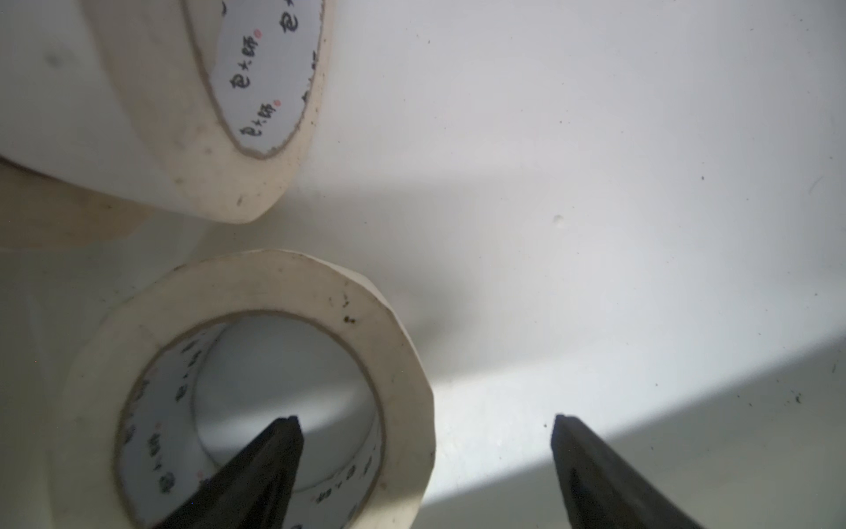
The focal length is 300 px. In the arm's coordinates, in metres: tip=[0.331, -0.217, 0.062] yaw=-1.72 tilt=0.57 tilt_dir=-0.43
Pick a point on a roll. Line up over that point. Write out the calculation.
Roll: pixel (130, 461)
Spot straight below the gripper: (422, 431)
Offset right in the image ≈ -0.091 m
Offset up in the image ≈ -0.008 m
Image right, in the arm's axes = (cos(yaw), sin(yaw)) = (cos(-1.72), sin(-1.72)) = (-0.149, -0.989)
Image up, in the arm's axes = (-sin(yaw), cos(yaw)) = (0.989, -0.149)
Move = offset right * image right + offset up * image up = -0.091 * (-0.149, -0.989) + (-0.008) * (0.989, -0.149) = (0.006, 0.091) m
New position = tip + move = (0.331, -0.217) + (0.006, 0.091) = (0.337, -0.126) m
Distance to move = sqrt(0.006^2 + 0.091^2) = 0.091 m
Lined up before moving (within 0.02 m)? 0.091 >= 0.02, so no
